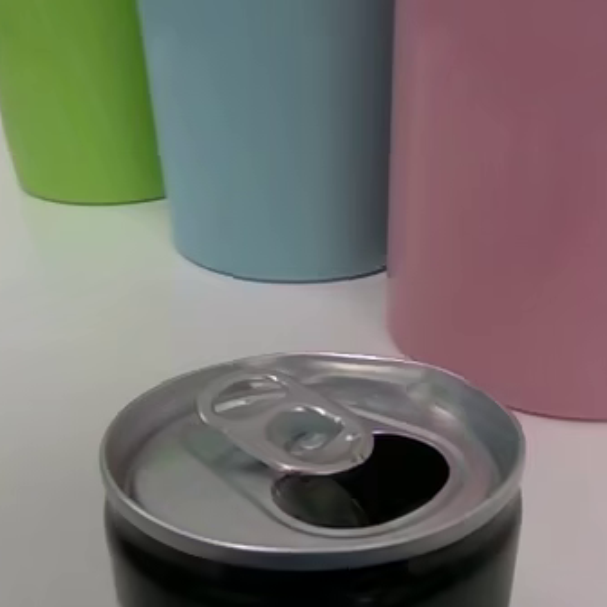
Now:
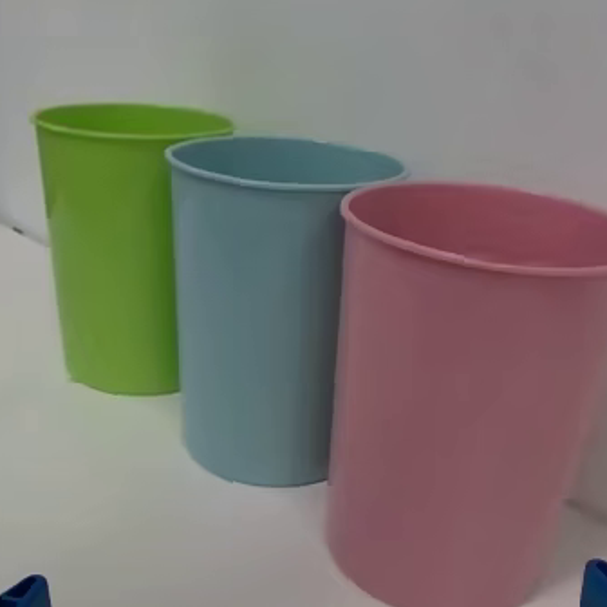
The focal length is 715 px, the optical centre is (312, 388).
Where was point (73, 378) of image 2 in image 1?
[28, 195]
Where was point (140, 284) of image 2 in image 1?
[95, 29]
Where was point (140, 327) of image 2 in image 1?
[104, 100]
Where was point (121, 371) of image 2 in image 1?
[88, 170]
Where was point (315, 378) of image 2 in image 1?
[360, 96]
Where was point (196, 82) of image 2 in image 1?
out of view
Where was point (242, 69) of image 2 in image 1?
out of view
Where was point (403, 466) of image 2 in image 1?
[536, 148]
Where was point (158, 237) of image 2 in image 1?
out of view
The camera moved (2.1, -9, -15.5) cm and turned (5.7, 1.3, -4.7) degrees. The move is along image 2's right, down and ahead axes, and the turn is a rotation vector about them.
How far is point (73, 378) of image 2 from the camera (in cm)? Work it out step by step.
Match in image 1: (28, 195)
Lens distortion: small
Corrected for the turn = (28, 195) rotated by (-5.7, -1.3, 4.7) degrees = (30, 245)
Shift in y = 245 - 378 = -133 px
Pixels from centre = 245 - 388 = -143 px
Depth = (focal length * move down - pixels from centre * move ahead) / shift = (715 * (-9) - (-143) * (-15.5)) / (-133) = (-6435 - 2216.5) / (-133) = -8651.5 / (-133) = 65.0 cm
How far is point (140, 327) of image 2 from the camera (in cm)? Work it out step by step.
Match in image 1: (104, 100)
Lens distortion: small
Corrected for the turn = (104, 100) rotated by (-5.7, -1.3, 4.7) degrees = (115, 162)
Shift in y = 162 - 327 = -165 px
Pixels from centre = 162 - 388 = -226 px
Depth = (focal length * move down - pixels from centre * move ahead) / shift = (715 * (-9) - (-226) * (-15.5)) / (-165) = (-6435 - 3503) / (-165) = -9938 / (-165) = 60.2 cm
